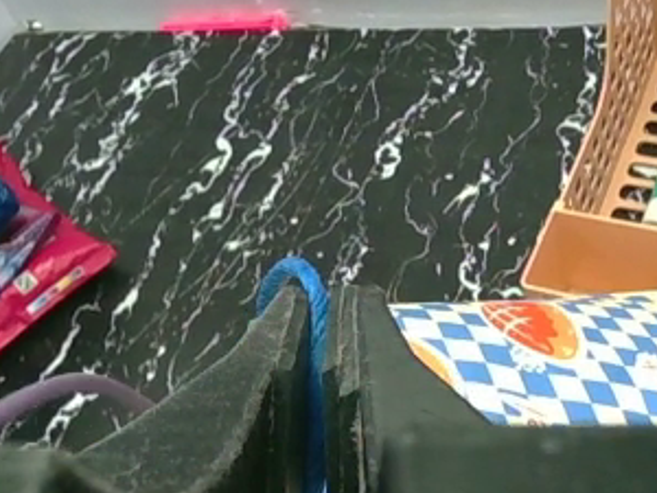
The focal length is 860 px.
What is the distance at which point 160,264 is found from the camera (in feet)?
2.459

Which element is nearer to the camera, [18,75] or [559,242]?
[559,242]

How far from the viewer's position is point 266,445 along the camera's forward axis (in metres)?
0.100

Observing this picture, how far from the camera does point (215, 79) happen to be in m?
0.896

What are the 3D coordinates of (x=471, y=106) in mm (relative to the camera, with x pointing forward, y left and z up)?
(758, -128, 125)

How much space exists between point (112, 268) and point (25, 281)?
7.4cm

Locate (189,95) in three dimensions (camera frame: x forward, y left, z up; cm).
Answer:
(89.3, 14.3, 15.7)

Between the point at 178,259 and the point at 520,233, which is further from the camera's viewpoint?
the point at 178,259

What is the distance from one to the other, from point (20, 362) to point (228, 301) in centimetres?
18.3

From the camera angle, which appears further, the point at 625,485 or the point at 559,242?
the point at 559,242

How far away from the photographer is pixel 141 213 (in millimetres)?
798

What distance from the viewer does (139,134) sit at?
2.868 feet

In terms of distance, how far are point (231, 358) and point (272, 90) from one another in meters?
0.763

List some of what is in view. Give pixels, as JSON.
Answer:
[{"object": "bag", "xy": [631, 351]}]

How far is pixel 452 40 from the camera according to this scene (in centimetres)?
82.2

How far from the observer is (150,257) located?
2.491 ft

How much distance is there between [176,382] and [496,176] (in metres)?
0.300

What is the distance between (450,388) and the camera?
3.91 inches
